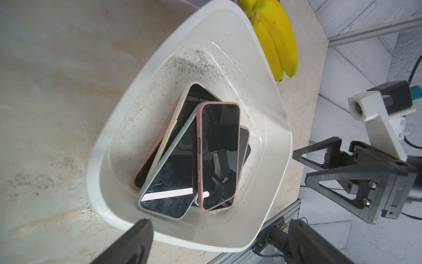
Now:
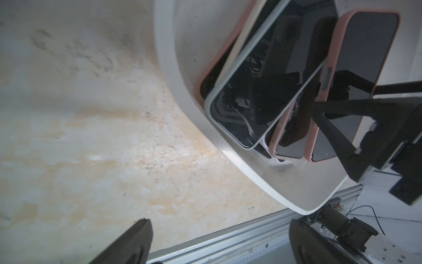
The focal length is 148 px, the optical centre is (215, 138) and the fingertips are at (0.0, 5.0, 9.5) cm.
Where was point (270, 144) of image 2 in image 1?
[199, 203]
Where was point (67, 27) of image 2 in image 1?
[10, 167]
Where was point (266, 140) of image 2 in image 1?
[197, 200]
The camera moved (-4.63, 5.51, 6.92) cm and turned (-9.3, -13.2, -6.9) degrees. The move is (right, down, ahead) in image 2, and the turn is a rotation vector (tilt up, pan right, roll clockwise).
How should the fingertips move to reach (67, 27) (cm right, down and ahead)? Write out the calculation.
Same point in image 1: (10, 167)
Lens distortion: small, but non-square pixels can throw off triangulation
Depth by eye ≈ 10.9 cm
Right of the camera ≈ -10.9 cm
Down from the camera ≈ -7.7 cm
Offset = (right, down, depth) - fingertips = (-10.9, -7.7, 10.9) - (0.0, 5.0, 9.5) = (-10.9, -12.7, 1.4) cm
Would closing now pinch that exact spot? no
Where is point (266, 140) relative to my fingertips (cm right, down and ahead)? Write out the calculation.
Same point in image 1: (197, 200)
Lens distortion: small
With the camera's turn undone = (197, 200) rotated by (9.3, 13.2, 6.9) degrees = (226, 173)
Shift in x = 226 - 266 = -40 px
Pixels from centre = 226 - 215 = 11 px
Depth = (focal length * move right - pixels from centre * move ahead) / shift = (148 * (-4.63) - 11 * 6.92) / (-40) = (-685.24 - 76.12) / (-40) = -761.36 / (-40) = 19.0 cm
Right of the camera = (x - centre x) * depth / focal length = (266 - 215) * 19.0 / 148 = 6.5 cm
Down from the camera = (y - centre y) * depth / focal length = (140 - 138) * 19.0 / 148 = 0.3 cm
Offset = (right, down, depth) - fingertips = (6.5, 0.3, 19.0) - (0.0, 5.0, 9.5) = (6.5, -4.7, 9.5) cm
Would closing now pinch that exact spot? no
